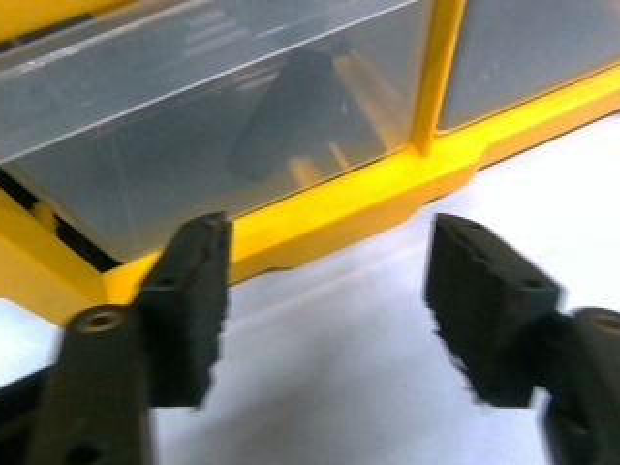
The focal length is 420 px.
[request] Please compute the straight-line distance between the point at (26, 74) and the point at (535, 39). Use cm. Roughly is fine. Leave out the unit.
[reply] 14
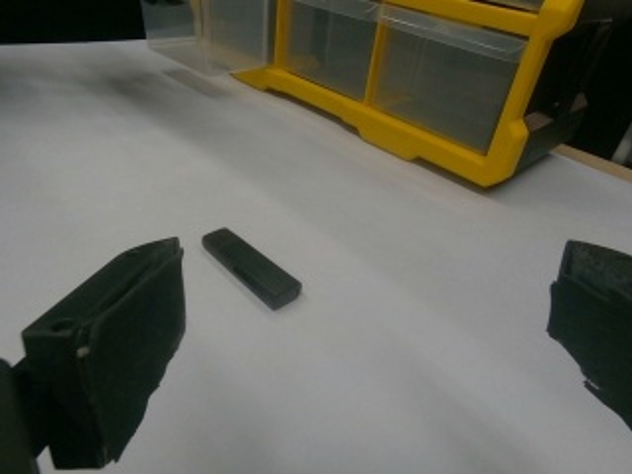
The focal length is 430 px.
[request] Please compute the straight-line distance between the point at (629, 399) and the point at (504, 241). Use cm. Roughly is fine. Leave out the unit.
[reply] 21
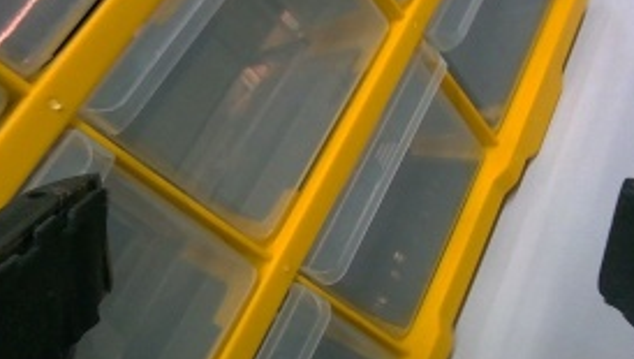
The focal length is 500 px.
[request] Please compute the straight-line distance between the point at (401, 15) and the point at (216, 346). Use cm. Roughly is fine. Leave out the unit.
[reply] 16
